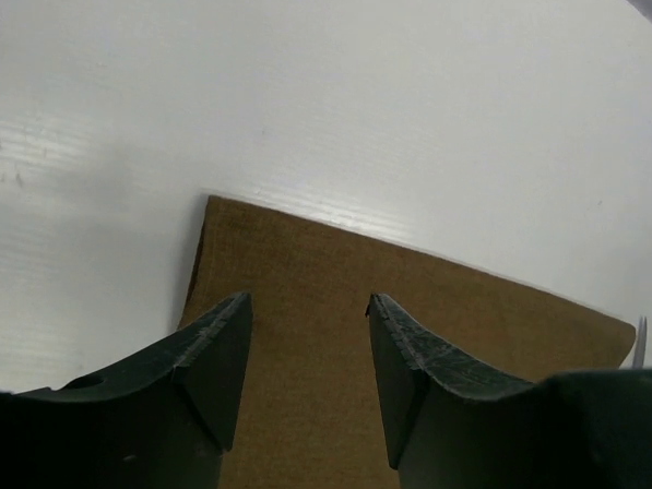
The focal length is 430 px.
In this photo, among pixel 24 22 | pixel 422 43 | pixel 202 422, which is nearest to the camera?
pixel 202 422

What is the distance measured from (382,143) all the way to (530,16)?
17.9cm

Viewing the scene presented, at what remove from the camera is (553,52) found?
1.225ft

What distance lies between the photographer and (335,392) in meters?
0.319

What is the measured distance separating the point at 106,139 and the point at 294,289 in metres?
0.144

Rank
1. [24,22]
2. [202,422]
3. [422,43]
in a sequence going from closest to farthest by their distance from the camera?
[202,422] → [24,22] → [422,43]

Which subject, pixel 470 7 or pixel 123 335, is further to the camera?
pixel 470 7

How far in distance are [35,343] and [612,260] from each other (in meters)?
0.526

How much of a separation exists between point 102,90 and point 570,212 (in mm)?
409

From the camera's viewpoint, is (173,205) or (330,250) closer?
(173,205)

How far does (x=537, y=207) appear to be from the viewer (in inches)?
15.54

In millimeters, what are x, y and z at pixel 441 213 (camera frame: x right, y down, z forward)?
(93, -25, 343)

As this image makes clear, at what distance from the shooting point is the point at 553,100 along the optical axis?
38.3 cm

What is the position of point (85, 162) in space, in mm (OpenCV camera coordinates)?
(-127, -44, 226)

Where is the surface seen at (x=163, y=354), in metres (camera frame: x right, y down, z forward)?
(-0.034, 0.023, 0.090)

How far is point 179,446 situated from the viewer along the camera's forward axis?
0.254 feet

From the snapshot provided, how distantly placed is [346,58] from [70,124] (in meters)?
0.172

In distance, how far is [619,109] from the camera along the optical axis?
0.429 metres

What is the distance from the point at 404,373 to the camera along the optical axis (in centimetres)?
8.5

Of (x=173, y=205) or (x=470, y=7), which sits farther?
(x=470, y=7)

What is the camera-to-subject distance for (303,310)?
0.297 metres

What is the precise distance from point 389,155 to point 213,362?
0.795ft

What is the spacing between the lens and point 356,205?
0.306 m
